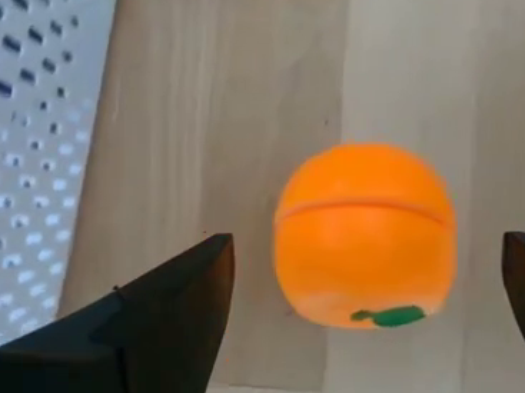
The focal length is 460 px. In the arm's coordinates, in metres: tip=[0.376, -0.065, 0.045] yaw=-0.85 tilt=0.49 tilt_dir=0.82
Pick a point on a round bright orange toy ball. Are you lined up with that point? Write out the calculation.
Round bright orange toy ball: at (365, 235)
Spot straight below the gripper: (366, 248)
Offset right in the picture ≈ 0.000 m
Offset up in the picture ≈ 0.003 m
Picture right, in the arm's axes = (cos(yaw), sin(yaw)) = (cos(-0.85), sin(-0.85)) = (0.660, -0.751)
Picture up, in the arm's axes = (-sin(yaw), cos(yaw)) = (0.751, 0.660)
Move = offset right * picture right + offset up * picture up = 0.000 * (0.660, -0.751) + 0.003 * (0.751, 0.660) = (0.002, 0.002) m
Goal = tip + move = (0.376, -0.065) + (0.002, 0.002) = (0.378, -0.063) m
Length of the move = sqrt(0.002^2 + 0.002^2) = 0.003 m
Lined up (within 0.02 m)? 0.003 < 0.02, so yes
